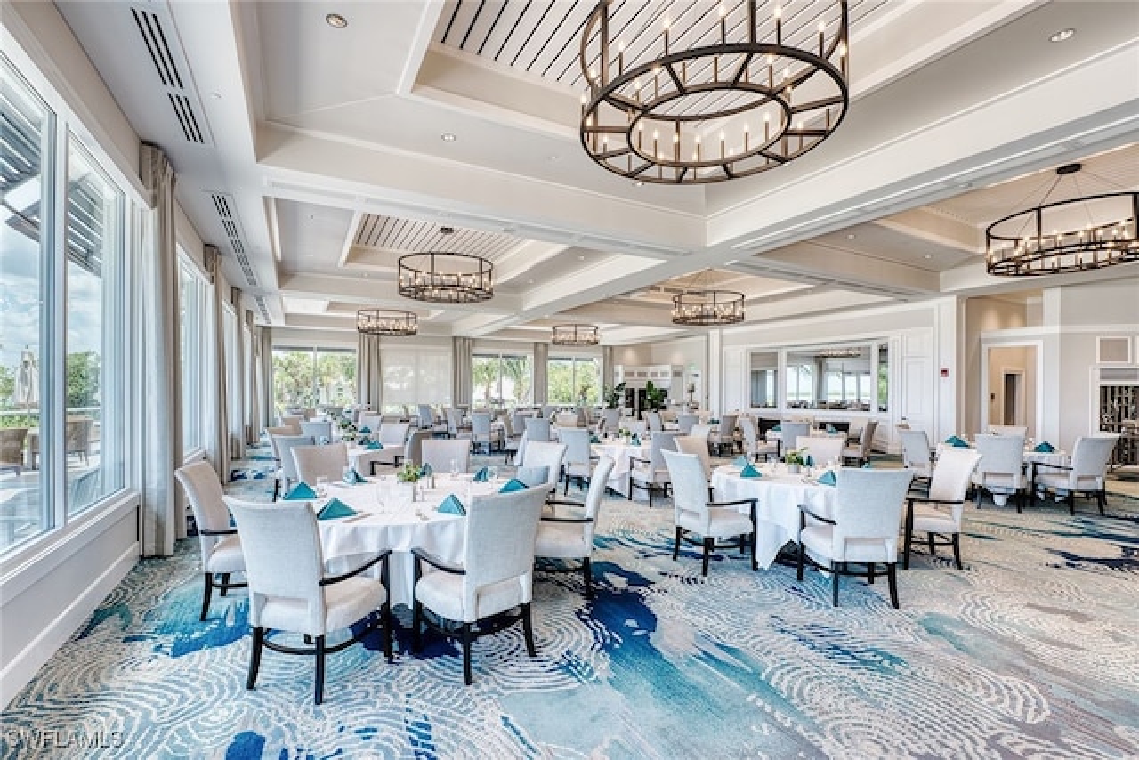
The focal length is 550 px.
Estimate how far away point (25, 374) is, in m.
3.00
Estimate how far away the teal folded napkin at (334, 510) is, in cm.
319.7
